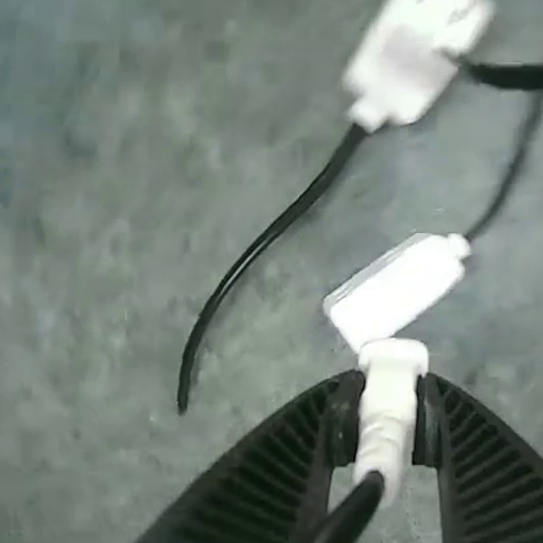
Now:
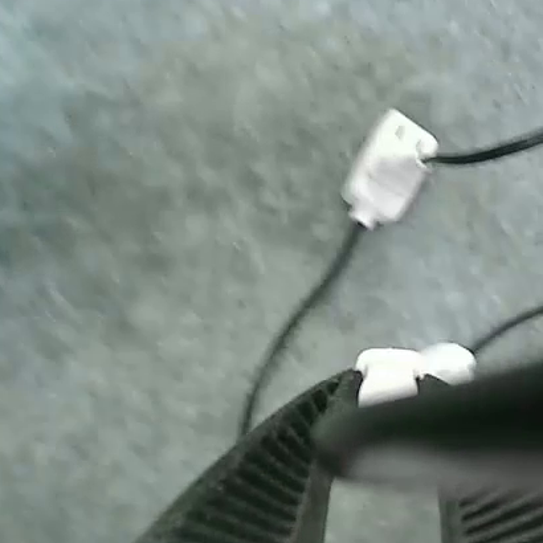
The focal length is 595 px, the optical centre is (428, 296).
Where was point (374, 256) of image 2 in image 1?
[377, 168]
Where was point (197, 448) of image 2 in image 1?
[126, 385]
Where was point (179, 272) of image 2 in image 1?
[110, 167]
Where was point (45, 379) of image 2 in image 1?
out of view
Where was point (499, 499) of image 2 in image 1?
on the gripper
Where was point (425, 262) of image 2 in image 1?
[450, 186]
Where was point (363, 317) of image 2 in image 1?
[354, 249]
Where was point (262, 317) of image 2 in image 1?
[218, 236]
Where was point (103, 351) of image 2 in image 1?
[11, 259]
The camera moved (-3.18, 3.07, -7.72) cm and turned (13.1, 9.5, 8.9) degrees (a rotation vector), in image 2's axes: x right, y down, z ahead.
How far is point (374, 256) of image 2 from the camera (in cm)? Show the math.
Match in image 1: (377, 168)
Lens distortion: small
With the camera's turn undone = (377, 168) rotated by (-13.1, -9.5, -8.9) degrees = (268, 321)
Disparity in x = 268 - 374 = -106 px
Pixels from centre = 268 - 428 = -160 px
Depth = (focal length * move right - pixels from centre * move ahead) / disparity = (595 * (-3.18) - (-160) * (-7.72)) / (-106) = (-1892.1 - 1235.2) / (-106) = -3127.3 / (-106) = 29.5 cm
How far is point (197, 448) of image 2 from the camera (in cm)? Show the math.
Match in image 1: (126, 385)
Lens distortion: small
With the camera's turn undone = (126, 385) rotated by (-13.1, -9.5, -8.9) degrees = (-9, 615)
Disparity in x = -9 - 197 = -206 px
Pixels from centre = -9 - 428 = -437 px
Depth = (focal length * move right - pixels from centre * move ahead) / disparity = (595 * (-3.18) - (-437) * (-7.72)) / (-206) = (-1892.1 - 3373.64) / (-206) = -5265.74 / (-206) = 25.6 cm
